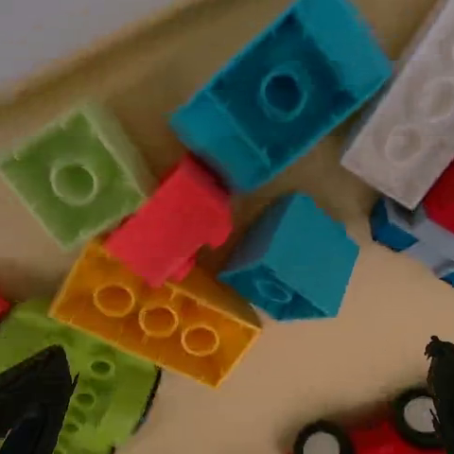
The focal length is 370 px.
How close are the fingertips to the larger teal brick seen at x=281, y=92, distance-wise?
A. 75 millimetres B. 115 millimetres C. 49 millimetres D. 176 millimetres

A

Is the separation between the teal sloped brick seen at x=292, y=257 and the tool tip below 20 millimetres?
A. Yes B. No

B

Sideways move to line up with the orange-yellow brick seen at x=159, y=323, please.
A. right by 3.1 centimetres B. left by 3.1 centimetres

B

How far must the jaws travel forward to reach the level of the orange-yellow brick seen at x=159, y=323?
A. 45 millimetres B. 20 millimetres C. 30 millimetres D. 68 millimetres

C

